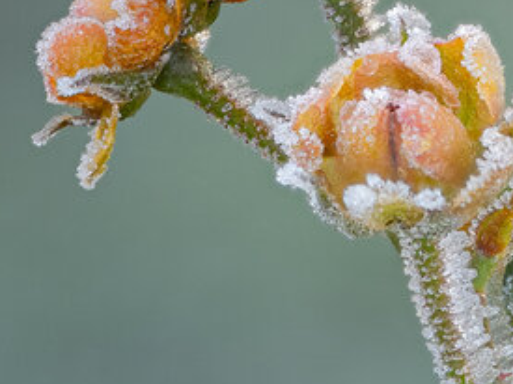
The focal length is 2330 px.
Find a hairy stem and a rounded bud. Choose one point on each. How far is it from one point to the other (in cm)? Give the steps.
Hairy stem: pixel (217, 97), depth ~ 22.1 cm
Rounded bud: pixel (400, 125), depth ~ 19.3 cm
Difference in the image plane ~ 1.6 cm
Depth difference = 22.1 - 19.3 = 2.8 cm
Total distance = sqrt(difference in the image plane**2 + depth difference**2) = sqrt(1.6**2 + 2.8**2) = 3.2 cm
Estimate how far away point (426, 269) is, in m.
0.20
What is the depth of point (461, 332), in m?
0.21
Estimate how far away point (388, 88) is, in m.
0.20
